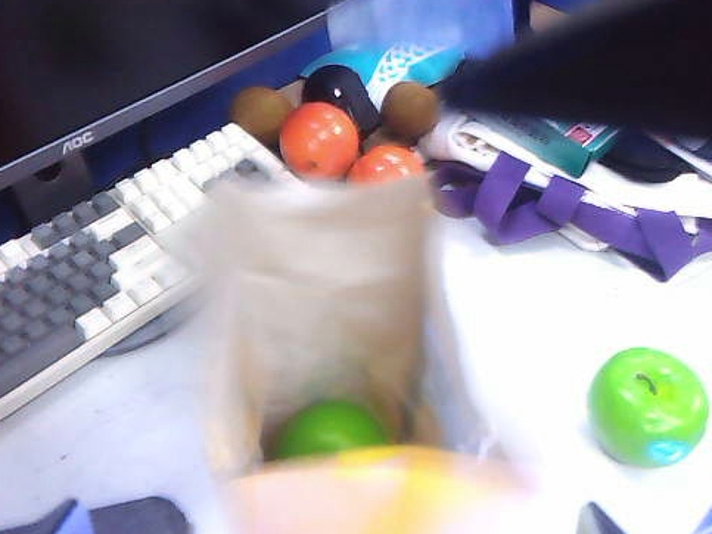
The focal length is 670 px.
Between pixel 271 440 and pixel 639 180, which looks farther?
pixel 639 180

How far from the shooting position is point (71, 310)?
0.566m

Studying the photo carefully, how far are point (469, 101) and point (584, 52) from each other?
2.7cm

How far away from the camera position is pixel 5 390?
525 millimetres

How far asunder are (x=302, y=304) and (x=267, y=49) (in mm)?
307

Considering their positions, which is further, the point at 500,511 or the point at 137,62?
the point at 137,62

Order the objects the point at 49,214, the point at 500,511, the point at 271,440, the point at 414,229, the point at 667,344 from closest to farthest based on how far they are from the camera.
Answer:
the point at 500,511
the point at 414,229
the point at 271,440
the point at 667,344
the point at 49,214

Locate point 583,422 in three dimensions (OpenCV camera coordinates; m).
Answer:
(0.176, 0.120, 0.515)

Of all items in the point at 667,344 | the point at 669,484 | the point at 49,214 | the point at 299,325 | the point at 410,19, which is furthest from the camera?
the point at 49,214

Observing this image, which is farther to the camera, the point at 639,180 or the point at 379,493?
the point at 639,180

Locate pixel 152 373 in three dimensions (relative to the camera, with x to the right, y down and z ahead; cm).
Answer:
(-16.7, 8.8, 56.7)

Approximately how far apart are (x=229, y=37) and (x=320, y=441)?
327 mm

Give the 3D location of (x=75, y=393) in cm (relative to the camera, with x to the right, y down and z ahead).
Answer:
(-22.4, 10.1, 55.9)

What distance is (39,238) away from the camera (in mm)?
599

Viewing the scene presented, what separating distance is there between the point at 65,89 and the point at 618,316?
473 mm

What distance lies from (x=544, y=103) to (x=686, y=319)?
501mm

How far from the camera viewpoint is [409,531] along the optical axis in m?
0.231

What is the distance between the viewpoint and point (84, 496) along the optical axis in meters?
0.501

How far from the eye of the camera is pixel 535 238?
651mm

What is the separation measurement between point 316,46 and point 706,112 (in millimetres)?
702

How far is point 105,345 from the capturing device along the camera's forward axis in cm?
56.2

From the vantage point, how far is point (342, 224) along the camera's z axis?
311 millimetres

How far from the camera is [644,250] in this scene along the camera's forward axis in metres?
0.595
